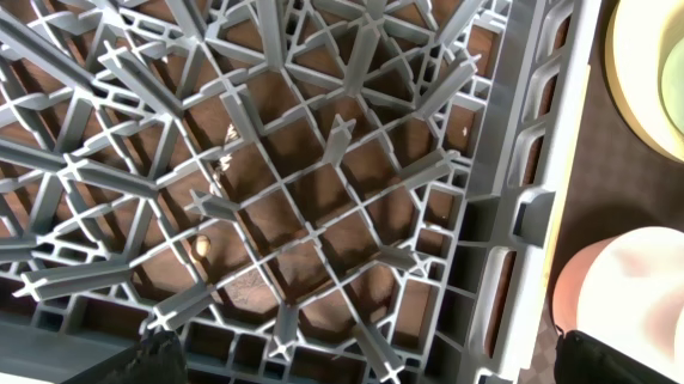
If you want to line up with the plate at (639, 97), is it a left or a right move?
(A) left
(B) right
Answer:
B
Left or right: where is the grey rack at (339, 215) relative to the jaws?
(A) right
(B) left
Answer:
B
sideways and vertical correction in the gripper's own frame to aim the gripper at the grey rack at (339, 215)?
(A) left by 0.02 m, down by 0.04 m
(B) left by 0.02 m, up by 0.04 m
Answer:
A
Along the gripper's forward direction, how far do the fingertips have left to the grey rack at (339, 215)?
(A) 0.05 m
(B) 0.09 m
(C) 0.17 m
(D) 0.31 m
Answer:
C
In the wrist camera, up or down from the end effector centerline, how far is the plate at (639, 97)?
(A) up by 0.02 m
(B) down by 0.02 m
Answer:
A
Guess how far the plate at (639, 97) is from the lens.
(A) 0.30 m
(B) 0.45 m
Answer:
A
